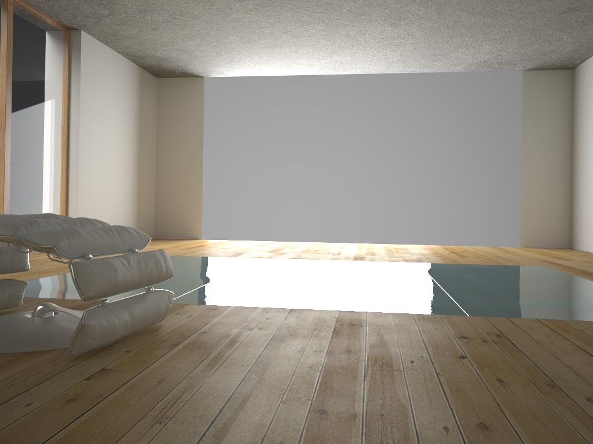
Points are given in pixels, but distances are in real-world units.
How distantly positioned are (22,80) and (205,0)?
6.39 ft

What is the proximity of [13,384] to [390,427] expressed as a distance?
97 cm

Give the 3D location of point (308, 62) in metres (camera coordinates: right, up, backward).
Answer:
(0.16, 1.93, -6.86)

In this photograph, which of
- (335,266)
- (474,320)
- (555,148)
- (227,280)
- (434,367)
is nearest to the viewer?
(434,367)

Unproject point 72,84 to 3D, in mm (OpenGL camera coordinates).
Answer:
(-2511, 1373, -5744)

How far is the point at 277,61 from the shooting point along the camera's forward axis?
6851 millimetres

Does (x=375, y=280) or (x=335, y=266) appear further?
(x=335, y=266)

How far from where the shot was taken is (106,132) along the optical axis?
633 cm

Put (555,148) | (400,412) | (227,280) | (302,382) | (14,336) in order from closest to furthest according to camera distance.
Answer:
(400,412), (302,382), (14,336), (227,280), (555,148)

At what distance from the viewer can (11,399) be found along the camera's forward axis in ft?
4.04

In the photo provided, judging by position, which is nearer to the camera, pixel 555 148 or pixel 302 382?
pixel 302 382

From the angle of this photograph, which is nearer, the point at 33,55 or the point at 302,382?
the point at 302,382

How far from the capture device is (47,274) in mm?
3483

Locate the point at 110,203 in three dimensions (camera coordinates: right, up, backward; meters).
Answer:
(-2.34, 0.04, -6.44)

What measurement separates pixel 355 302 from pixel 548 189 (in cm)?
549

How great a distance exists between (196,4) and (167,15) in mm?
466

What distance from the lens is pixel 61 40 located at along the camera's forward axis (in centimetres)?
562

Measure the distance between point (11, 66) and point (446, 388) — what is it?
496 cm

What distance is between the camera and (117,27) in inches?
222

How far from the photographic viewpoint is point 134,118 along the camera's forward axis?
279 inches

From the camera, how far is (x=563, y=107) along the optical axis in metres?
7.02

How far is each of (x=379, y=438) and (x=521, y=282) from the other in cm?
277

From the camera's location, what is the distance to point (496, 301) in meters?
2.71
